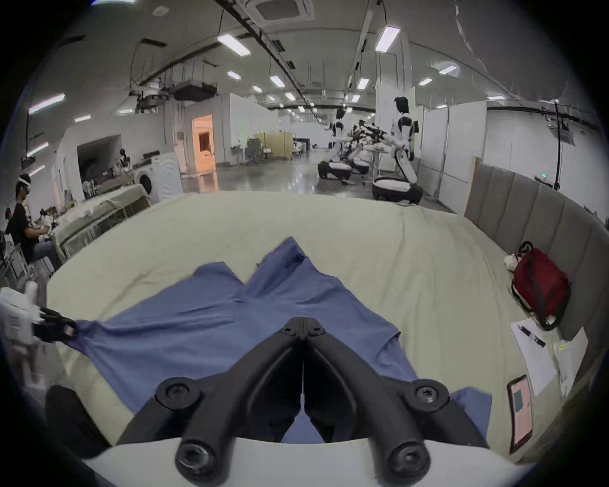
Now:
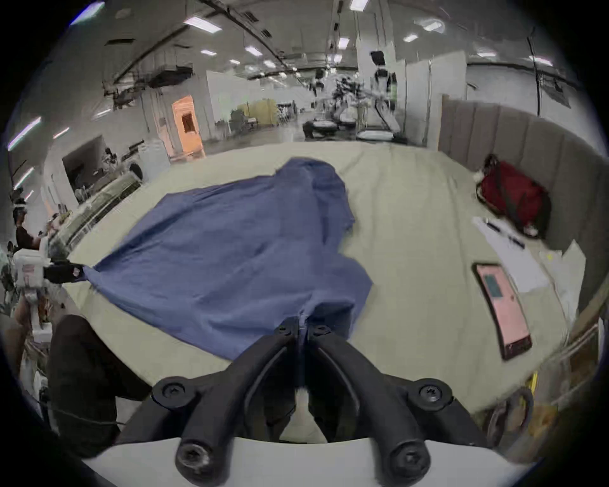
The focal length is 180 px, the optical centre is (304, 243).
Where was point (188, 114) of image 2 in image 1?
[206, 133]
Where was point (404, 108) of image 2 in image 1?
[419, 156]
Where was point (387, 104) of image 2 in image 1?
[406, 153]
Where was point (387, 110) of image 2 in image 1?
[406, 160]
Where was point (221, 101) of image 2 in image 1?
[239, 126]
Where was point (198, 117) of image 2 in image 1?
[215, 138]
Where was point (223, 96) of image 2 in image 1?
[242, 121]
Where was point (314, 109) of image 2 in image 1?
[330, 149]
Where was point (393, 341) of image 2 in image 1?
out of view
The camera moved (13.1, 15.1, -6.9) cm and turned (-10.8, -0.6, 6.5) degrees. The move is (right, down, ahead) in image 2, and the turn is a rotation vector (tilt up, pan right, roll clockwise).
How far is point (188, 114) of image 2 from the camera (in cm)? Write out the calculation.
Match in image 1: (206, 133)
Lens distortion: too large to triangulate
Depth by eye ≈ 488.9 cm
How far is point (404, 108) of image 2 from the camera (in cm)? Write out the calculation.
Match in image 1: (419, 156)
Lens distortion: too large to triangulate
Depth by eye ≈ 271.7 cm
